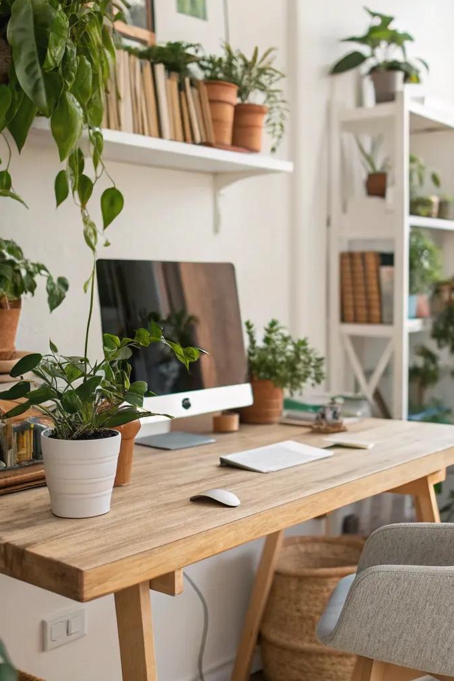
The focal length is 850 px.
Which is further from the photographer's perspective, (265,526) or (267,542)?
(267,542)

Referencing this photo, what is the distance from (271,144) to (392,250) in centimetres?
66

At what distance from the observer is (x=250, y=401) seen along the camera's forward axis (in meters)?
2.36

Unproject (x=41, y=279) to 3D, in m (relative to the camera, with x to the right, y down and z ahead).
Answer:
(-0.46, -0.15, 2.10)

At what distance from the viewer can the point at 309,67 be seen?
2.90m

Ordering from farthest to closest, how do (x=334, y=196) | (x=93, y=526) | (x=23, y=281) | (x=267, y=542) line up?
(x=334, y=196) → (x=267, y=542) → (x=23, y=281) → (x=93, y=526)

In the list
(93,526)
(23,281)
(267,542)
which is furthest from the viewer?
(267,542)

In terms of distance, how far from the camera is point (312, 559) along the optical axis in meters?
2.66

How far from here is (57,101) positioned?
5.22 feet

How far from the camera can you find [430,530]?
1.95 m

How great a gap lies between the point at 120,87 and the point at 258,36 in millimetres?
847

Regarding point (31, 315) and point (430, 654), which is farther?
point (31, 315)

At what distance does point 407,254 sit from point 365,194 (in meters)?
0.34

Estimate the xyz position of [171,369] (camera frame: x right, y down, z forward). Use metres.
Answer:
(-0.14, 0.07, 2.11)

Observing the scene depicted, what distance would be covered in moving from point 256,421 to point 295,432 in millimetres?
155

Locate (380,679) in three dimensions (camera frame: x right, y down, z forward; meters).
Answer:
(0.31, 0.69, 1.75)

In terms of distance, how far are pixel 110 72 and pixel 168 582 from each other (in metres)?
1.12

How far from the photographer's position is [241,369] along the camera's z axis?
235cm

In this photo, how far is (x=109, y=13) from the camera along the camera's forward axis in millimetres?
2001

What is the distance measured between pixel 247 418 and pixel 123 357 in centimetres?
93

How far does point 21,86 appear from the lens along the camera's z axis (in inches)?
60.1

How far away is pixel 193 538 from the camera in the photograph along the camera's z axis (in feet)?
4.65

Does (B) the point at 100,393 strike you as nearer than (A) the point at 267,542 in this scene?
Yes
